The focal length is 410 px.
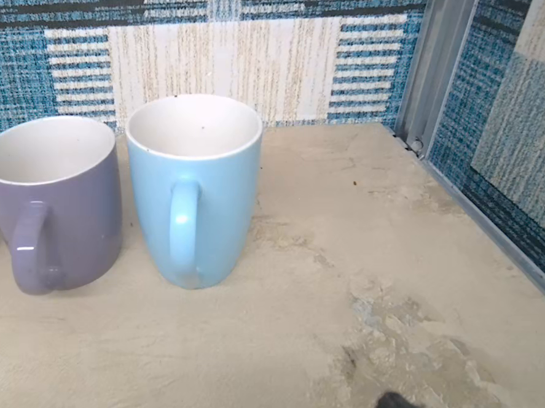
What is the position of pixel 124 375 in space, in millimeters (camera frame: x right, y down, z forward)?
(-84, 91, 224)

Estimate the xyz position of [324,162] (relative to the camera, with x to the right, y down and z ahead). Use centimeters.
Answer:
(4.5, -3.8, 42.9)

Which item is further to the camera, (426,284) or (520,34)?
(520,34)

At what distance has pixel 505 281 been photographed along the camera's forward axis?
0.33 meters

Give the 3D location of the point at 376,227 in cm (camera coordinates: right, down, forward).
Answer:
(7.5, 1.6, 35.8)

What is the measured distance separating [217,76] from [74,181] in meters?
0.29

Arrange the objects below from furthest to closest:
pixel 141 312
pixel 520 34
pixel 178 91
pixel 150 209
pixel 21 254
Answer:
1. pixel 178 91
2. pixel 520 34
3. pixel 141 312
4. pixel 150 209
5. pixel 21 254

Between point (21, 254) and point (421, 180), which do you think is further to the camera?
point (421, 180)

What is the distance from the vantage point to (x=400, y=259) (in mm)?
332

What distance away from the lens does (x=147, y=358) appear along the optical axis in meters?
0.23

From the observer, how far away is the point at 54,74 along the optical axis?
424 mm

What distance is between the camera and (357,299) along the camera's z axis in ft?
0.97

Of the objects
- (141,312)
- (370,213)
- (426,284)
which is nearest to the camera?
(141,312)

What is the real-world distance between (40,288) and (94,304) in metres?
0.06

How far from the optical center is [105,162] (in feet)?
0.77

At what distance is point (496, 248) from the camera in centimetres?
35.6

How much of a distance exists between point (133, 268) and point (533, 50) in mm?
373

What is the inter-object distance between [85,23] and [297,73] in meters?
0.24

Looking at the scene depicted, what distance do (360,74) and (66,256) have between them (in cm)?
39.3

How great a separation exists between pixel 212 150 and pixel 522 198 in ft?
0.96

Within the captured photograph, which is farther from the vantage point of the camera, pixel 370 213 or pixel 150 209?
pixel 370 213

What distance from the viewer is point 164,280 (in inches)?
11.10

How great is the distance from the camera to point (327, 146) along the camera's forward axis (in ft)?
1.50
